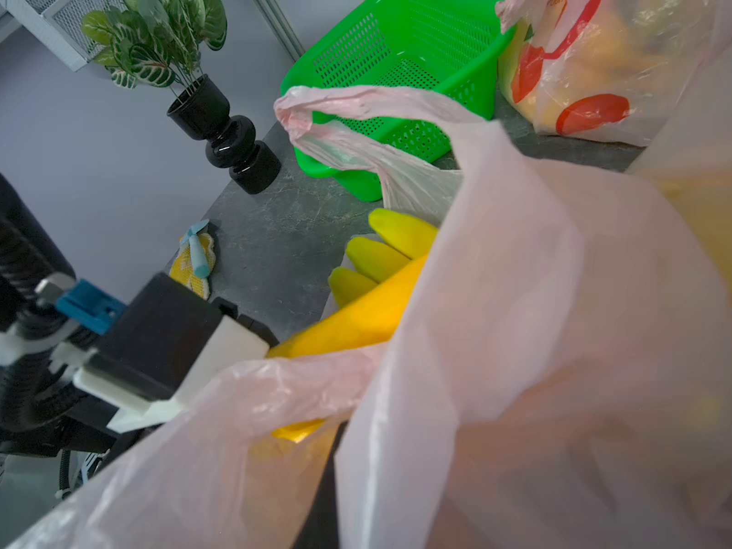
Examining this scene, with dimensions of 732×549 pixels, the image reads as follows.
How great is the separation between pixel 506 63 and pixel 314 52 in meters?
0.37

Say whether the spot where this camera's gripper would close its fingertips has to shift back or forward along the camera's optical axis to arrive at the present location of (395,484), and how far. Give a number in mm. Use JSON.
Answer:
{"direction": "back", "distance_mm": 28}

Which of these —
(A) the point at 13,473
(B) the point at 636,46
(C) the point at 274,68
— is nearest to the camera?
(B) the point at 636,46

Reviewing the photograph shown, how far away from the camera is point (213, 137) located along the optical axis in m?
0.51

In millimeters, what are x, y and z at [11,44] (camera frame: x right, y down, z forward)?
(-546, -329, 438)

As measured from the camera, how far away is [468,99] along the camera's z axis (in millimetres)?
327

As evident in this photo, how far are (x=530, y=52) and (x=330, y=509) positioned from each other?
360 millimetres

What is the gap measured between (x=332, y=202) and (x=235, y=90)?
0.44 meters

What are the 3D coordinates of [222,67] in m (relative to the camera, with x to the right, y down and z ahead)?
(-0.314, -0.422, 0.646)

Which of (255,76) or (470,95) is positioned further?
(255,76)

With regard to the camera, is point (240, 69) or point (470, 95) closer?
point (470, 95)

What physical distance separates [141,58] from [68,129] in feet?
0.76

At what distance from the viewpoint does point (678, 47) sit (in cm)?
21.7

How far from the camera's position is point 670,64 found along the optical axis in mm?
224

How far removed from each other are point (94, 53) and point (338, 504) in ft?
2.04

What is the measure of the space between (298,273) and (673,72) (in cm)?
39.1

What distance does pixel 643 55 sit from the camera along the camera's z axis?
0.761 ft

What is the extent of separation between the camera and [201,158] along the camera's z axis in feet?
2.16

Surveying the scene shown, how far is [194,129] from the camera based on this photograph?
48.6 centimetres

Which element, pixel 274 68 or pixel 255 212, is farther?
pixel 274 68

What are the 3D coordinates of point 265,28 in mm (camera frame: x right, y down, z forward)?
(-234, -532, 689)

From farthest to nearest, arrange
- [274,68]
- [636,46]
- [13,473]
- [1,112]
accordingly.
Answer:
[274,68] > [13,473] > [1,112] > [636,46]

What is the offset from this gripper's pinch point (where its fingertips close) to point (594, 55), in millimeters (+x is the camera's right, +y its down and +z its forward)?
(183, -210, 151)

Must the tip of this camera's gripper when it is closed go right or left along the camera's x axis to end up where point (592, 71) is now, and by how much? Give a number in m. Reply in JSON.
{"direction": "right", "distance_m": 0.187}

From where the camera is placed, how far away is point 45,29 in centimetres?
40.0

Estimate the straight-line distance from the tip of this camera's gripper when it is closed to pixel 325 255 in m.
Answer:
0.33

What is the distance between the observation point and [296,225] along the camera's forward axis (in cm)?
47.6
